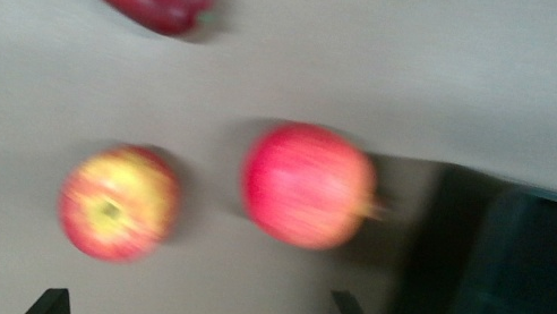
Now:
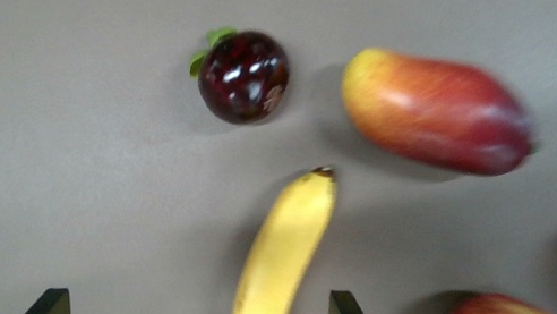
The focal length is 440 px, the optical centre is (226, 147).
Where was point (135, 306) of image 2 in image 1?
out of view
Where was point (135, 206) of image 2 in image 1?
out of view
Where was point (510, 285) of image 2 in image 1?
[174, 151]
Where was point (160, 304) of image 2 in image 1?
out of view
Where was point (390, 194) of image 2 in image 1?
[92, 32]
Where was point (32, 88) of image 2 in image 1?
out of view
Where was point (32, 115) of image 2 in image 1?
out of view
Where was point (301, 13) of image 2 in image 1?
out of view
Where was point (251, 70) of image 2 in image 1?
out of view
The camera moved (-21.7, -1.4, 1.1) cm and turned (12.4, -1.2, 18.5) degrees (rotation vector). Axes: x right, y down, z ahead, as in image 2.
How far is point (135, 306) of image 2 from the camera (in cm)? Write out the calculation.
In image 1: out of view, so can't triangulate
Depth by eye ≈ 32.7 cm
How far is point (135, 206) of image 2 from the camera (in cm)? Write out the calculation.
In image 1: out of view, so can't triangulate
Depth by eye ≈ 32.8 cm
